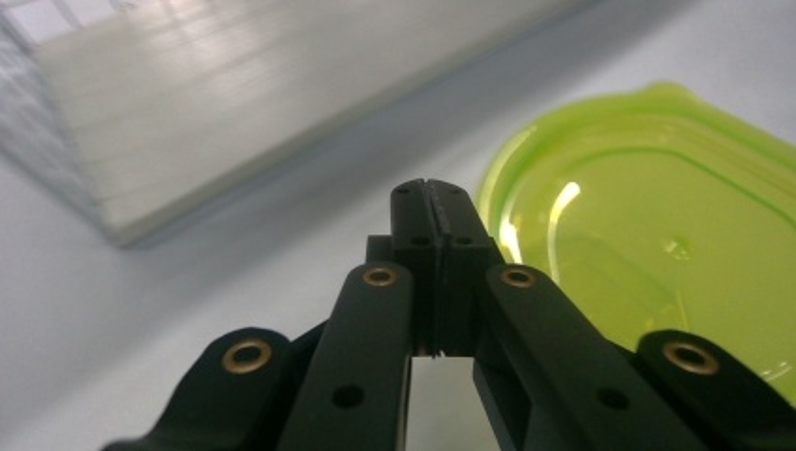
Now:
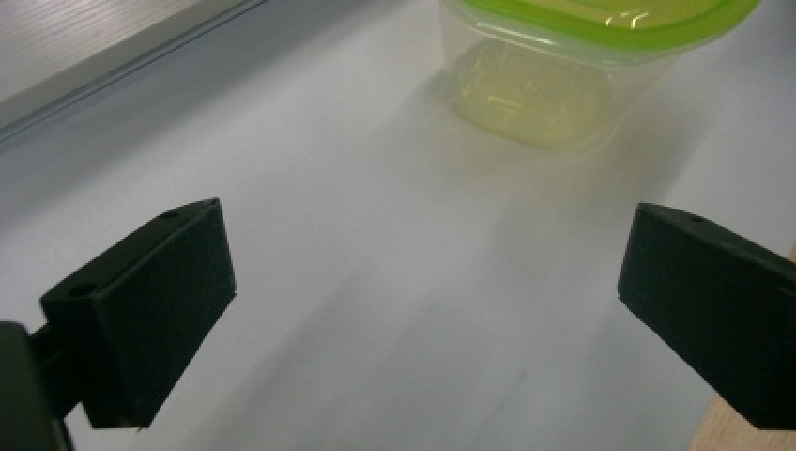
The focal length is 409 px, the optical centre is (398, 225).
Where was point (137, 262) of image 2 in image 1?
on the gripper
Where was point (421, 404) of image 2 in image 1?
out of view
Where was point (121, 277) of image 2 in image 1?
on the gripper
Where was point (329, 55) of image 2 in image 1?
[465, 170]
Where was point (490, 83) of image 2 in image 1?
[630, 223]
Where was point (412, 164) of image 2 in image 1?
hidden
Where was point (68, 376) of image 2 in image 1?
on the gripper
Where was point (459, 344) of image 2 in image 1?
out of view
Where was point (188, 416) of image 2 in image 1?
out of view
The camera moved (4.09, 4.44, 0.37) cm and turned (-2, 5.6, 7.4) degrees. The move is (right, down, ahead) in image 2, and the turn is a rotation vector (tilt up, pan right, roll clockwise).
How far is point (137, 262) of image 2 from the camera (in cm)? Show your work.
In image 1: it moves with the camera, so can't triangulate
Estimated depth ~ 6.5 cm
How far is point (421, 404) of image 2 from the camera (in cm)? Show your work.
In image 1: out of view, so can't triangulate
Estimated depth ~ 11.8 cm
